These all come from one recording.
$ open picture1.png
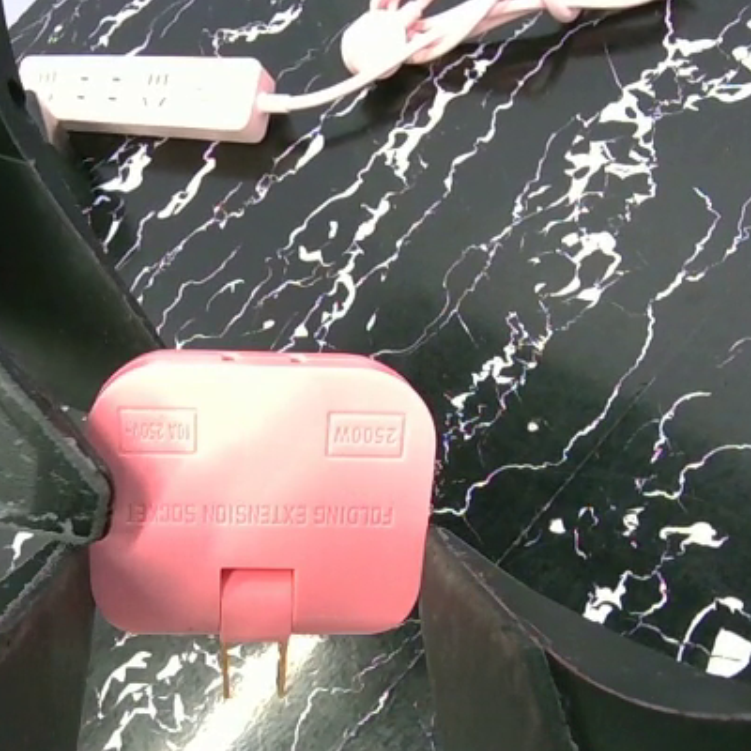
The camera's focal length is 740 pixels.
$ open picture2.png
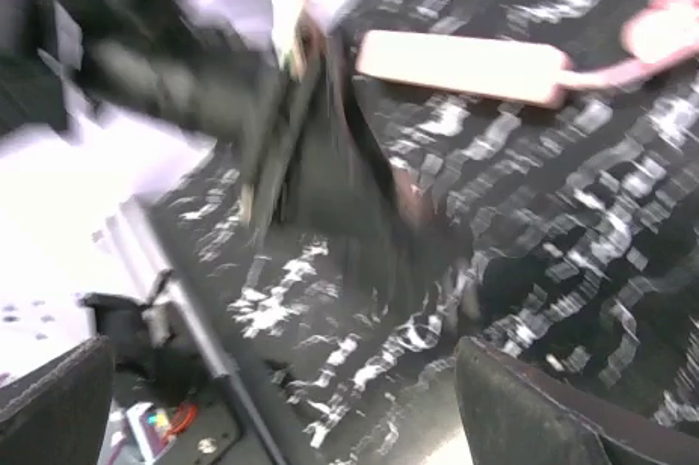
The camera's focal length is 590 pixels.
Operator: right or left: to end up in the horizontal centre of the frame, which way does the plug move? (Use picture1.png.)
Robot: right
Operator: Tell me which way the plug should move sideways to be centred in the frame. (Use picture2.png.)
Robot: left
